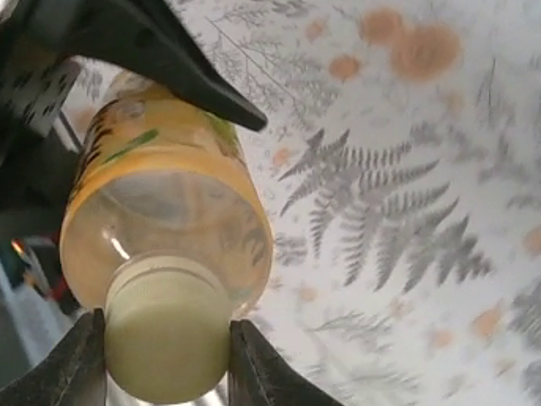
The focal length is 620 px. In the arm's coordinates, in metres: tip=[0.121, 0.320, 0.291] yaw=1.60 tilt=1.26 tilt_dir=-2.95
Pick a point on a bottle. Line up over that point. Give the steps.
Bottle: pixel (163, 234)
Going straight down, the gripper lands at: (170, 328)
Gap right in the picture ~ -0.012 m
Gap up in the picture ~ 0.031 m
Picture right, in the arm's axes = (cos(yaw), sin(yaw)) = (cos(1.60), sin(1.60)) = (-0.029, 1.000)
Picture up, in the arm's axes = (-sin(yaw), cos(yaw)) = (-1.000, -0.029)
Move = gap right * picture right + gap up * picture up = -0.012 * (-0.029, 1.000) + 0.031 * (-1.000, -0.029) = (-0.031, -0.013) m
Goal = tip + move = (0.121, 0.320) + (-0.031, -0.013) = (0.090, 0.307) m
Length of the move = sqrt((-0.031)**2 + (-0.013)**2) = 0.034 m
Lined up before the move (within 0.02 m)? 0.034 >= 0.02, so no
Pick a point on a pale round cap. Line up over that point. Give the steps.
Pale round cap: pixel (166, 302)
Going straight down, the gripper lands at: (170, 328)
Gap right in the picture ~ 0.005 m
Gap up in the picture ~ 0.002 m
Picture right, in the arm's axes = (cos(yaw), sin(yaw)) = (cos(1.60), sin(1.60)) = (-0.029, 1.000)
Picture up, in the arm's axes = (-sin(yaw), cos(yaw)) = (-1.000, -0.029)
Move = gap right * picture right + gap up * picture up = 0.005 * (-0.029, 1.000) + 0.002 * (-1.000, -0.029) = (-0.002, 0.005) m
Goal = tip + move = (0.121, 0.320) + (-0.002, 0.005) = (0.119, 0.325) m
Length of the move = sqrt((-0.002)**2 + 0.005**2) = 0.005 m
Lined up before the move (within 0.02 m)? 0.005 < 0.02, so yes
